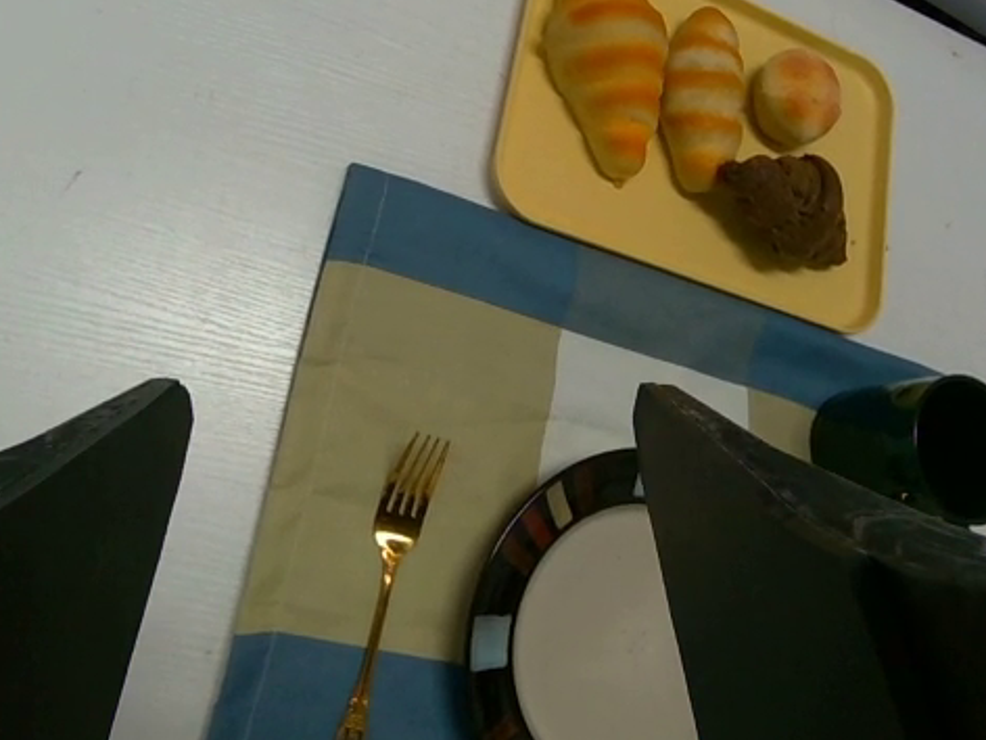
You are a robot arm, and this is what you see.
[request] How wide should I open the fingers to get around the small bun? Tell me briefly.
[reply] Best guess: 2.4 in.
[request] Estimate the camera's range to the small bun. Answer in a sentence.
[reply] It's roughly 21.8 in from the lens.
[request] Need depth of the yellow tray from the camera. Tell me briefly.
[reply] Roughly 20.1 in.
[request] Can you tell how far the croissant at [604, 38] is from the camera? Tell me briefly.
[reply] Estimated at 19.5 in.
